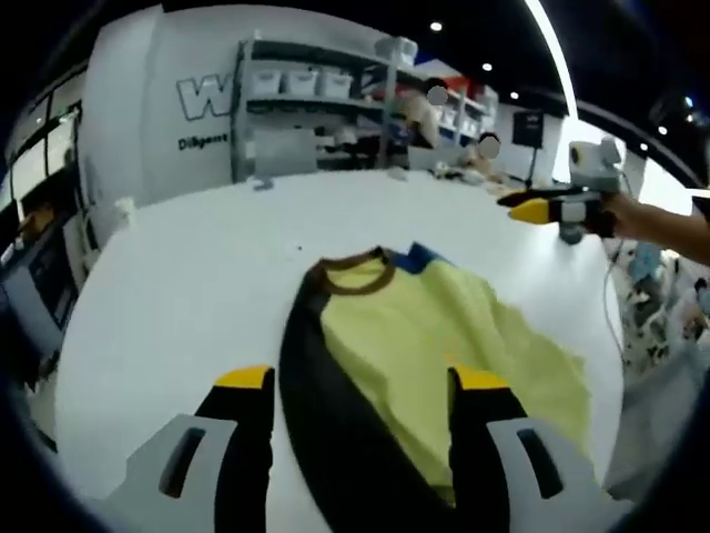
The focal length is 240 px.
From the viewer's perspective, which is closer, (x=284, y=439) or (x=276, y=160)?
(x=284, y=439)

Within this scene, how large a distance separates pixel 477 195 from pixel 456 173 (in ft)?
1.056

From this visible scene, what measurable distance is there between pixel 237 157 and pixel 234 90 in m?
0.868

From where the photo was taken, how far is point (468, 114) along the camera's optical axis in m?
3.034

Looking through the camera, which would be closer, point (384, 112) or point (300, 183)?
point (300, 183)

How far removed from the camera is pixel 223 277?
0.317 m

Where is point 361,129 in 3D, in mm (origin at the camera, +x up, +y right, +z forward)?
(1767, 6, 2674)

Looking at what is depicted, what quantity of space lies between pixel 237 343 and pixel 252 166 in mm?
1711

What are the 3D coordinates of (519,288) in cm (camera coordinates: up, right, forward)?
(-4.0, 30.0, 37.3)

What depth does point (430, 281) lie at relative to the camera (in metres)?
0.325

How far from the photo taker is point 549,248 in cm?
57.2

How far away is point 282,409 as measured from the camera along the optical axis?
0.571ft

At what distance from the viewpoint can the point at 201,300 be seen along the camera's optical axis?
10.62 inches

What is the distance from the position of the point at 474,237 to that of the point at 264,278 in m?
0.487

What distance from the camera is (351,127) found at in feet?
8.051

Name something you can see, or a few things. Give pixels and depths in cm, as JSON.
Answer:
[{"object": "white table", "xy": [199, 279], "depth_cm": 30.4}]

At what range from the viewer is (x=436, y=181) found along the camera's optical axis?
1109mm

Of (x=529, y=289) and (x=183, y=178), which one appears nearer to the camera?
(x=529, y=289)
